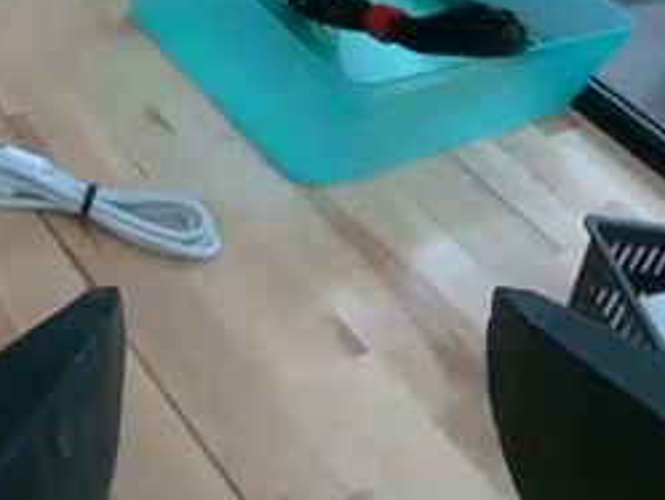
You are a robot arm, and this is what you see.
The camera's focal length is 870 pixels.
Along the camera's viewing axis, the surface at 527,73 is 47.1 cm out.
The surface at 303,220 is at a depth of 39.6 cm.
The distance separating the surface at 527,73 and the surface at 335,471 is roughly 25.8 cm.
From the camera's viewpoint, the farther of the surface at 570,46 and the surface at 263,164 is the surface at 570,46.
